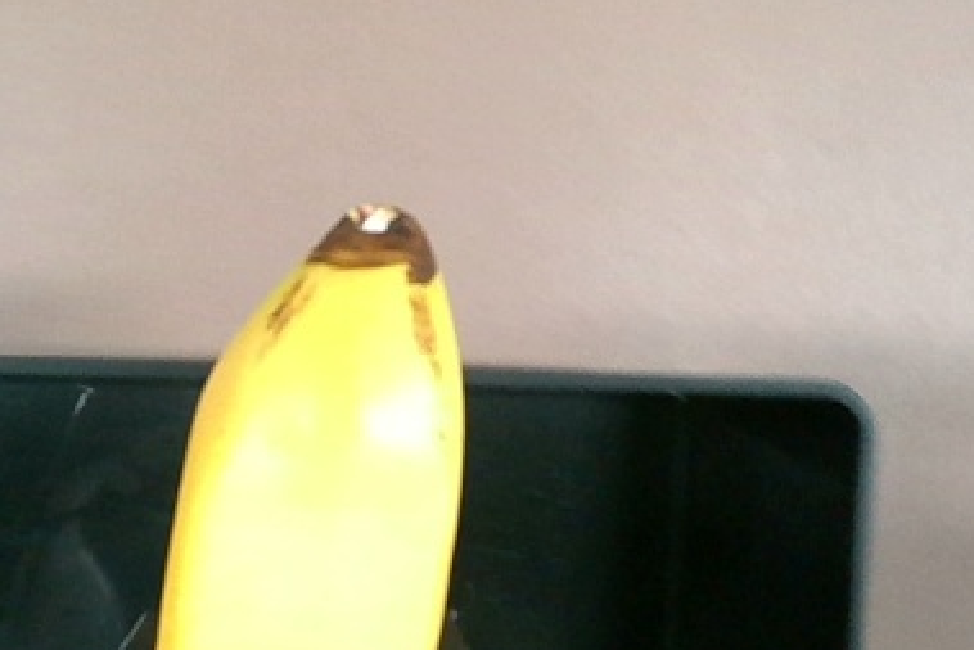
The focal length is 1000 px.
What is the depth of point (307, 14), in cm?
32.6
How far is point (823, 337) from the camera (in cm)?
33.8
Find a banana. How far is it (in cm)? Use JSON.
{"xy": [325, 461], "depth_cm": 11.7}
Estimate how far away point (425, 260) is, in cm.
12.2
